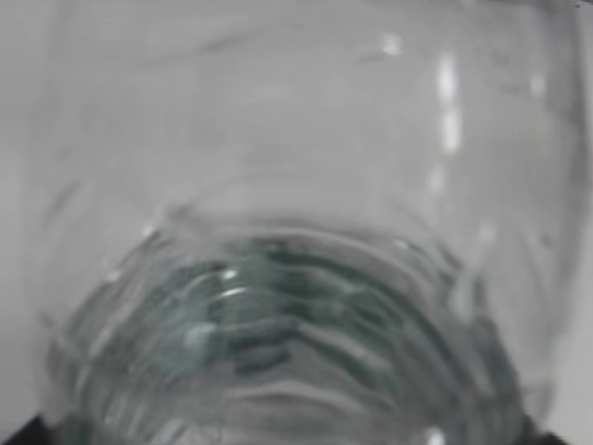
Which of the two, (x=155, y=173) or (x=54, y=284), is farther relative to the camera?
(x=155, y=173)

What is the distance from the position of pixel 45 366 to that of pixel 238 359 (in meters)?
0.068

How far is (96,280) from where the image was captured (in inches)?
8.92

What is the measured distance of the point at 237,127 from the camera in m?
0.320

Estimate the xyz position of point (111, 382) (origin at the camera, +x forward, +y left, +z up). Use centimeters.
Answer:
(10.2, 3.0, -2.6)

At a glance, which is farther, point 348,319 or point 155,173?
point 155,173

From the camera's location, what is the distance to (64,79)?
1.170 ft

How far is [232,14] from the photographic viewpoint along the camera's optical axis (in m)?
0.428

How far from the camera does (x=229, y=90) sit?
349 millimetres

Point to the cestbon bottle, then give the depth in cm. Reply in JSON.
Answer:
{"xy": [300, 244], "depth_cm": 23.2}

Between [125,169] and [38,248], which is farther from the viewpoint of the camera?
[125,169]

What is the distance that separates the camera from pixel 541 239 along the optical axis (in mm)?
273

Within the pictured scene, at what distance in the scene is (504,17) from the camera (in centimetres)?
47.4

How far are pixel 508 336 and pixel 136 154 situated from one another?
0.183 metres

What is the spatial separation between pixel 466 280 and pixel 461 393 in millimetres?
152

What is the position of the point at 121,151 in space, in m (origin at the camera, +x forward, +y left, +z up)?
(0.300, 0.085, 0.034)

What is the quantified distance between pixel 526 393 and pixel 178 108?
222mm

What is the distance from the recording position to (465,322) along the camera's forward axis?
227mm
